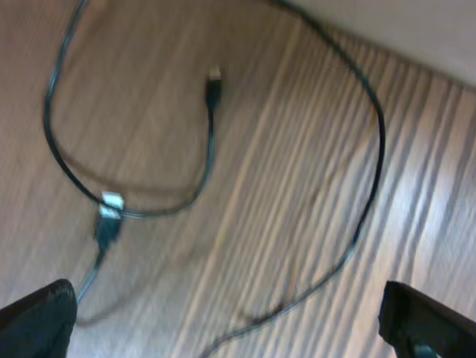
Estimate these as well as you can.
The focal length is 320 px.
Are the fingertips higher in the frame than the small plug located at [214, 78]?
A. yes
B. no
B.
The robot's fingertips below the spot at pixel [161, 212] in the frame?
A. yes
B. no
A.
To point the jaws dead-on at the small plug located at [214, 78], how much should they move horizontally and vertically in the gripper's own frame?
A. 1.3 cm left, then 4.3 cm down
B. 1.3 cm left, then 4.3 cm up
B.
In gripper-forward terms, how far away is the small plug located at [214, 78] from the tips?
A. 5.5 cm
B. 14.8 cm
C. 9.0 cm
B.
